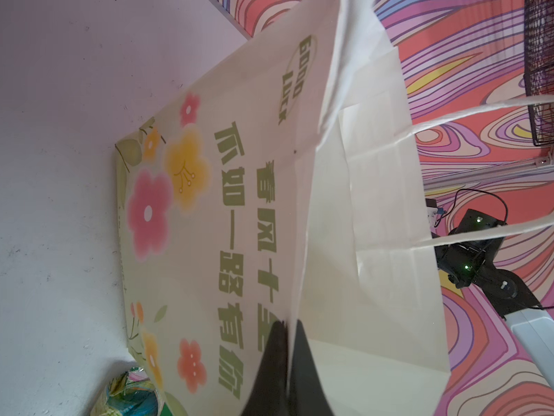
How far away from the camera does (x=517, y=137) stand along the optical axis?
0.631 metres

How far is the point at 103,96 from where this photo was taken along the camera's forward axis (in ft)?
0.872

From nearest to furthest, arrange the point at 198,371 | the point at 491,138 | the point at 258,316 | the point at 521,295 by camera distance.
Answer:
1. the point at 258,316
2. the point at 198,371
3. the point at 521,295
4. the point at 491,138

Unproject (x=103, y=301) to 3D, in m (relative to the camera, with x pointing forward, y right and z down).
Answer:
(0.243, -0.178, 0.090)

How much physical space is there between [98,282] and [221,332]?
194mm

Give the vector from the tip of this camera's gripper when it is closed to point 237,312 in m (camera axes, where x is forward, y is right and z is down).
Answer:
(0.018, -0.021, -0.003)

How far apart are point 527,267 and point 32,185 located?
3.417 ft

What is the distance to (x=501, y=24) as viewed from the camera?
403 mm

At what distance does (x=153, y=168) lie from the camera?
0.635 feet

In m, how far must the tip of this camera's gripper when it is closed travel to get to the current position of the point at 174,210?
0.113

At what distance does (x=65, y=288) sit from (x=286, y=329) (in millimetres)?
249

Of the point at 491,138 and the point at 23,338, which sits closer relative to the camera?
the point at 23,338

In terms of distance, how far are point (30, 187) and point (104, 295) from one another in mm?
115

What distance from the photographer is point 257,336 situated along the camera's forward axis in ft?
0.332

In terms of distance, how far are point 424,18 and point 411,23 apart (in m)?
0.021

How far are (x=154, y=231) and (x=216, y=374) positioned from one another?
115 mm

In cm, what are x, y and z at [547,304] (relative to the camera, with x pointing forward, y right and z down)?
(59.8, 71.3, 23.7)

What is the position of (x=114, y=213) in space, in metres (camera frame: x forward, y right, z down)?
(0.259, -0.178, 0.006)

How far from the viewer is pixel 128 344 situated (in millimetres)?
249

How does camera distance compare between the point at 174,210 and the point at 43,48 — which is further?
the point at 43,48

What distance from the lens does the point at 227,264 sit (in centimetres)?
12.1

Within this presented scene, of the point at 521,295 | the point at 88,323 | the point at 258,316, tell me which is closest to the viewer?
the point at 258,316

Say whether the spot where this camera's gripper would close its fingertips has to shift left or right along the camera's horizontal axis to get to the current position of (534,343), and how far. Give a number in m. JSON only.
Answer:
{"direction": "right", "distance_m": 0.409}

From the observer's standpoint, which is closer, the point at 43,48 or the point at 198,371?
the point at 198,371

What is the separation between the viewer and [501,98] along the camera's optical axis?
0.534 meters

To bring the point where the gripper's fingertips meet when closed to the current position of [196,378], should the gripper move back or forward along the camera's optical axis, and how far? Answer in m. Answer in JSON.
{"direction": "forward", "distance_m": 0.051}

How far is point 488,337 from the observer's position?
0.656m
